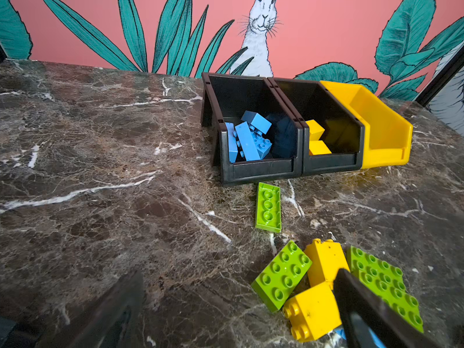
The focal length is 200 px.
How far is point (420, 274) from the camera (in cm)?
25.5
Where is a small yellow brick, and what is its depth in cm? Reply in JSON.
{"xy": [316, 129], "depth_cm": 36.4}
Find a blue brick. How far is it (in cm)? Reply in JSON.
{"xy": [254, 119], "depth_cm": 31.1}
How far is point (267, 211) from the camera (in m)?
0.256
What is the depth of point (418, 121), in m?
0.570
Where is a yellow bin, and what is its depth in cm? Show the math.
Position in the image: (387, 134)
Edge pixels: (357, 84), (395, 164)
Apparent span = √((395 - 357)² + (164 - 84)²) = 89 px
Actual span ≈ 18.5 cm
Depth = focal length × actual span / apparent span = 200 × 18.5 / 89 = 41.6 cm
